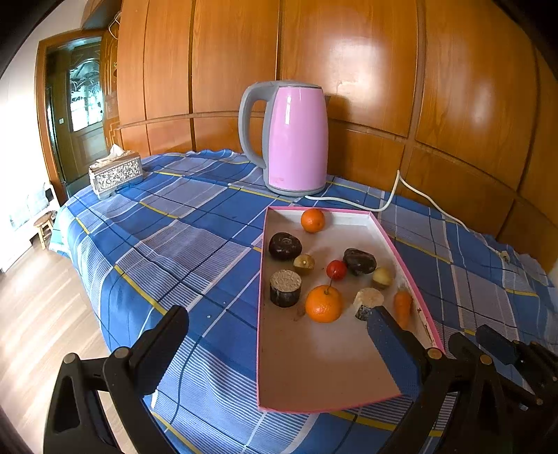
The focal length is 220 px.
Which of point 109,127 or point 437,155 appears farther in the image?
point 109,127

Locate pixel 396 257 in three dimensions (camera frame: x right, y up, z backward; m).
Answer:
(0.168, -0.020, -0.268)

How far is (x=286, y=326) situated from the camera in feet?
0.702

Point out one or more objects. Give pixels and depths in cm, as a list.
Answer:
- blue checked tablecloth (181, 244): 31.7 cm
- patterned tissue box (115, 172): 46.7 cm
- shallow pink-rimmed white tray (327, 366): 17.9 cm

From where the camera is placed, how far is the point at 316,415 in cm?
14.4

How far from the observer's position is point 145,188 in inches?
20.09

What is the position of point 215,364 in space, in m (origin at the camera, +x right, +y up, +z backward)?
(-0.061, -0.118, -0.179)

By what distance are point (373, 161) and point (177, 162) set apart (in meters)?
0.645

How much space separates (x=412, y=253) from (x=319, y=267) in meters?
0.185

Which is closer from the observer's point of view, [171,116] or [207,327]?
[207,327]

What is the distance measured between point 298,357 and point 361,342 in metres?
0.070

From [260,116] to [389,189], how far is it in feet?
1.449

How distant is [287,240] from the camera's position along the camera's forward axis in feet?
0.959

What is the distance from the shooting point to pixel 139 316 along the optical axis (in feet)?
0.702

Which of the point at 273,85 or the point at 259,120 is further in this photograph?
the point at 259,120

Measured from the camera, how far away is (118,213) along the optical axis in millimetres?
401

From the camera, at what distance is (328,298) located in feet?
0.673

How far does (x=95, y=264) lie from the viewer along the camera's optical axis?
27.6 centimetres
